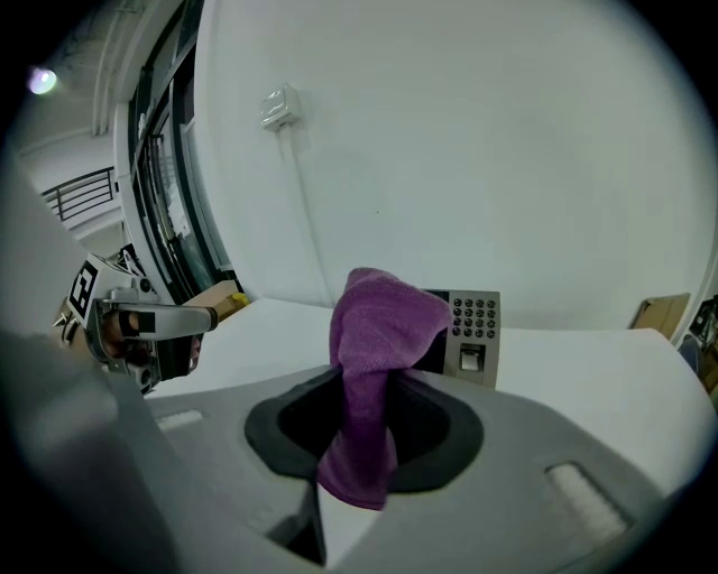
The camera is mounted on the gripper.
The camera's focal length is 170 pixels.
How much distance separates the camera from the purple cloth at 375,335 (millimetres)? 98 mm
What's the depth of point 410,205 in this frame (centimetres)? 30.5 cm
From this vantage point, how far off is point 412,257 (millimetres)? 351 mm
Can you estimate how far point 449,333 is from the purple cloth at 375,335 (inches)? 5.3 in
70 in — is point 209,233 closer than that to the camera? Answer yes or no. Yes
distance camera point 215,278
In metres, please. 1.197 m
